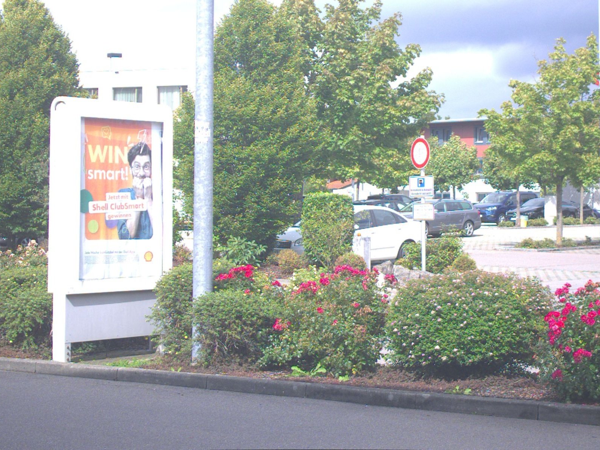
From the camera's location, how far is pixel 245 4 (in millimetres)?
27105

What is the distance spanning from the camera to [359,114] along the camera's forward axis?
1164 inches

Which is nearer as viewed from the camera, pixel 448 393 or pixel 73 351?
pixel 448 393

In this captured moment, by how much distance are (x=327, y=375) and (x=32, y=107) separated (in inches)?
885

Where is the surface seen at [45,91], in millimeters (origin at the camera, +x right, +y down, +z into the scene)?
(-6457, -3373, 32635)

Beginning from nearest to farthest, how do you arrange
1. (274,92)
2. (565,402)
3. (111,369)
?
(565,402), (111,369), (274,92)

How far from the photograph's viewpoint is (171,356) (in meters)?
13.7

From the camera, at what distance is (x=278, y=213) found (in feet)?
87.9

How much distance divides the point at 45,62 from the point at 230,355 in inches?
884

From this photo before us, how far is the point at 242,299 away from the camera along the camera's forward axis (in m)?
11.7

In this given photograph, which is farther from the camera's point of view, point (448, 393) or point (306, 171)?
point (306, 171)

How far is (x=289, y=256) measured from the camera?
2631 cm

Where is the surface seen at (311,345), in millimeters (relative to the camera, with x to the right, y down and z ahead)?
(98, 1065, 11377)

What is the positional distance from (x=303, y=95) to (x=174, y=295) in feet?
48.8

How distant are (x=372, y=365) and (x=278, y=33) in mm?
16929

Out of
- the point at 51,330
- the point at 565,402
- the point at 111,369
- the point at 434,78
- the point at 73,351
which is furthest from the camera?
the point at 434,78

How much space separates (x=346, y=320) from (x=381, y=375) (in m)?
0.56

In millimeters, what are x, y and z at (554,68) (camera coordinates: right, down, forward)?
(7654, -4692, 38681)

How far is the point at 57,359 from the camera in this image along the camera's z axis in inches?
534

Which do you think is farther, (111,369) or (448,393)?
(111,369)

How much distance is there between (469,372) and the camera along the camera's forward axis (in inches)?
422

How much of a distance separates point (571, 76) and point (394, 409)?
2959cm

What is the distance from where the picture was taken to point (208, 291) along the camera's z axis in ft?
39.8
